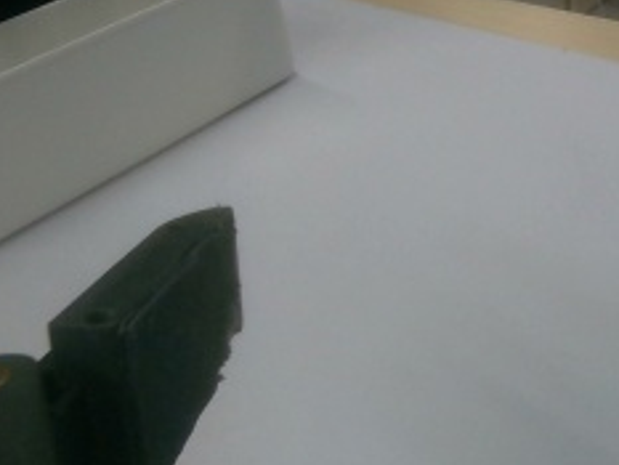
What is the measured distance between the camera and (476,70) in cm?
40.7

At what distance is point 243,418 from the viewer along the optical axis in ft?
0.85

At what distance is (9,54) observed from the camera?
433 mm

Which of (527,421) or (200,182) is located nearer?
(527,421)

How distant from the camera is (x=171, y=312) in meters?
0.08

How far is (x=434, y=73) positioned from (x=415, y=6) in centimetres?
17.9

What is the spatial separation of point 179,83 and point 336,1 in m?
0.22

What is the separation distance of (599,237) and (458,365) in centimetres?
9.9

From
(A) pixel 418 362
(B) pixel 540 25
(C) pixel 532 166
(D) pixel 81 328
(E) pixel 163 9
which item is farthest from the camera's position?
(B) pixel 540 25

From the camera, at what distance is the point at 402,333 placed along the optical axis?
264 millimetres

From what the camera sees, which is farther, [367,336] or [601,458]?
[367,336]

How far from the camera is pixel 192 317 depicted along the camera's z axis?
0.08 meters

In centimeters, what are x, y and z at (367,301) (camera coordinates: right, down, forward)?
(3.0, 3.4, 28.3)

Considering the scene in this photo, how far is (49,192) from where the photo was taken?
39.5 centimetres

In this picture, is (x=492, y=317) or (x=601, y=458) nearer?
(x=601, y=458)

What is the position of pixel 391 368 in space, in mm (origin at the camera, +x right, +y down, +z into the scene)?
(37, 59, 254)

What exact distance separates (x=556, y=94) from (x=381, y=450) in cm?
26.0

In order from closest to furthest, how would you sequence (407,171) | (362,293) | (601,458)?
(601,458)
(362,293)
(407,171)

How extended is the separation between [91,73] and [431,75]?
227mm

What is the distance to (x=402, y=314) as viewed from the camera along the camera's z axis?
27.1cm

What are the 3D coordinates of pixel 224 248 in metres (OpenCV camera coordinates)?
(-0.012, 0.002, 0.091)

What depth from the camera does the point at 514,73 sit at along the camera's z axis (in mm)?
393

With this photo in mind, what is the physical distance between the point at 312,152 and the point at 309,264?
0.10 m
